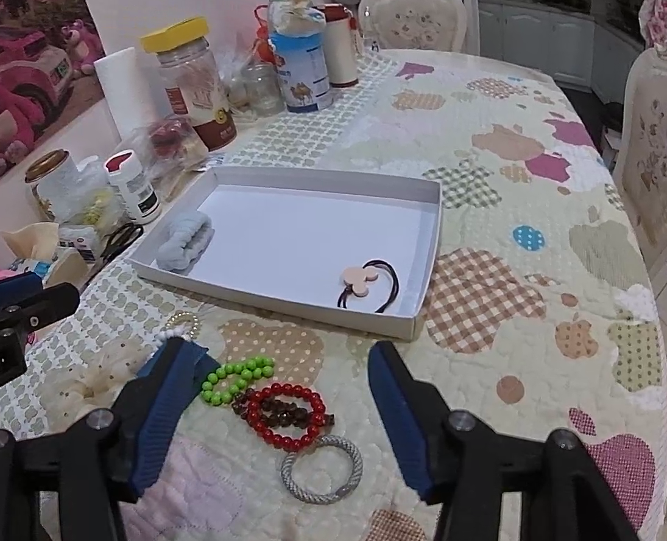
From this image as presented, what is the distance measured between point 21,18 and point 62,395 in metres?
0.552

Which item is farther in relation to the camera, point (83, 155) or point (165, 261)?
point (83, 155)

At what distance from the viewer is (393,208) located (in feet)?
1.483

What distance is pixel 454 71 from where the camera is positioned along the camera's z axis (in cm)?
80.2

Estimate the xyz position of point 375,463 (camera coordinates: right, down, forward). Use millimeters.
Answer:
(36, 145, 254)

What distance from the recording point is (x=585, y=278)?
0.341 m

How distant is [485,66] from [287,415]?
0.963m

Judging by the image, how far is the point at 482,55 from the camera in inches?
107.56

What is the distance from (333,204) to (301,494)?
342mm

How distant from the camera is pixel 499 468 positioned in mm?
69

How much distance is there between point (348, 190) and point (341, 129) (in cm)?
20.8

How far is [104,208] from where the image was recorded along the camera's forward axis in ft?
1.570

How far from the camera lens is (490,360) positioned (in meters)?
0.300

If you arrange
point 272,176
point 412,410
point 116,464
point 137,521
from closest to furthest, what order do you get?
1. point 116,464
2. point 412,410
3. point 137,521
4. point 272,176

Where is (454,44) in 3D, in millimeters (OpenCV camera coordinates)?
(570, -965, 1358)

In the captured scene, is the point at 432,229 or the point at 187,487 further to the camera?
the point at 432,229

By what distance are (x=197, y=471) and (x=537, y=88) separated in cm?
94.2

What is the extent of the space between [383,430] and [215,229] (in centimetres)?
32.8

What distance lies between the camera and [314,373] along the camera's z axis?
12.38 inches

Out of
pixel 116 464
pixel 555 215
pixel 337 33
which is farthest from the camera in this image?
pixel 337 33

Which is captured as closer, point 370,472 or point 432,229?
point 370,472

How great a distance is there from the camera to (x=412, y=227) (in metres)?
0.425

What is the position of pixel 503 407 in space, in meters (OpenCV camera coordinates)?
(0.142, 0.111, 0.269)
